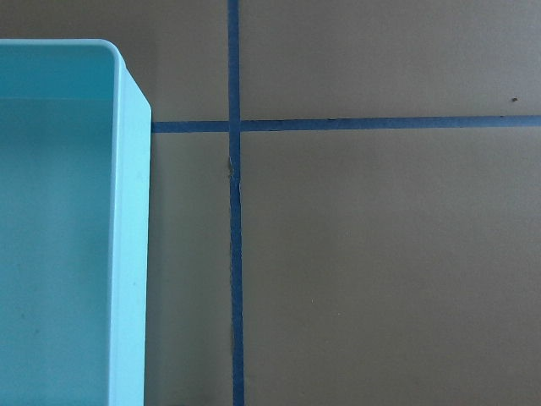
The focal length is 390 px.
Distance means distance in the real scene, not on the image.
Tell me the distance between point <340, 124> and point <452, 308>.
~7.9 in
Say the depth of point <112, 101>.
~14.1 in
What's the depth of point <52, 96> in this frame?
~13.9 in
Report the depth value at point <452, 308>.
~14.2 in
